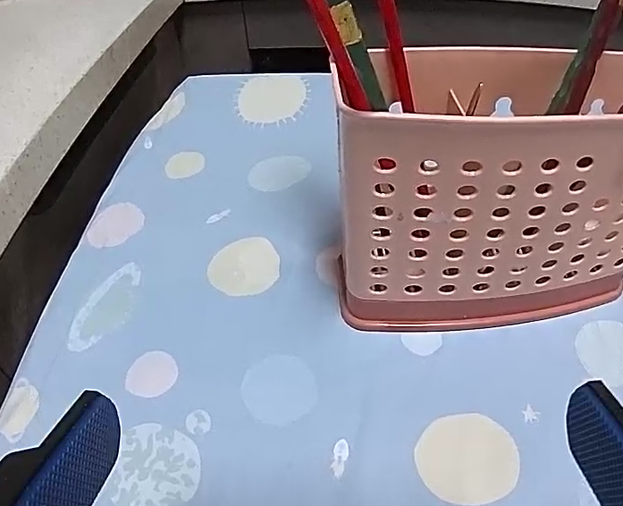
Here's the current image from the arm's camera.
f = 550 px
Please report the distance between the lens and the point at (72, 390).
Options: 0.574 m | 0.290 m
0.290 m
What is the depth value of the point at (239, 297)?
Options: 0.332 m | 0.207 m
0.332 m
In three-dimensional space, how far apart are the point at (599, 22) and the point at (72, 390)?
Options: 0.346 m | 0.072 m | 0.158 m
0.346 m
